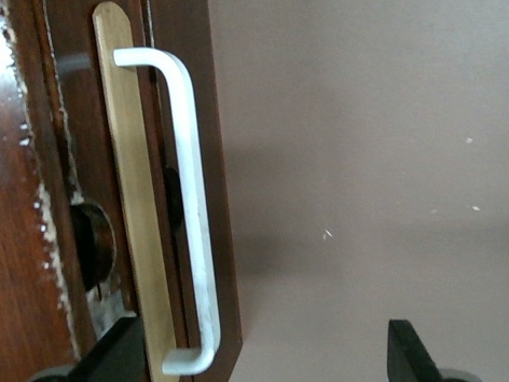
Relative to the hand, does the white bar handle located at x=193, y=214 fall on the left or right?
left

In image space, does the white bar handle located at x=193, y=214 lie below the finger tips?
no

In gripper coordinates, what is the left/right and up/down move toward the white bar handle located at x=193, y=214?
left: 3.6 cm / up: 4.5 cm

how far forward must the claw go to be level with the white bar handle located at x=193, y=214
3.7 cm

